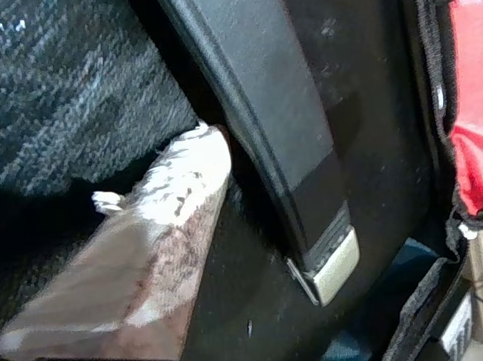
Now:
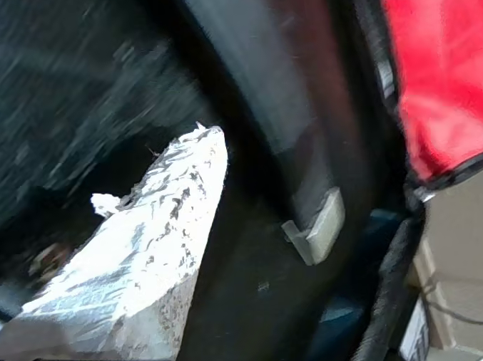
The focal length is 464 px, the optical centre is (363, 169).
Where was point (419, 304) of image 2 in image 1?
[467, 298]
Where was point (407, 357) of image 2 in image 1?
[446, 347]
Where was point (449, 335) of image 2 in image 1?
out of view
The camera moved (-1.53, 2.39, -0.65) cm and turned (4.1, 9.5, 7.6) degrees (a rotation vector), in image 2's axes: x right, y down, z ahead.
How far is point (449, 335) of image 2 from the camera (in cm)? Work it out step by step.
Same point in image 1: out of view, so can't triangulate
Depth by eye: about 77.9 cm
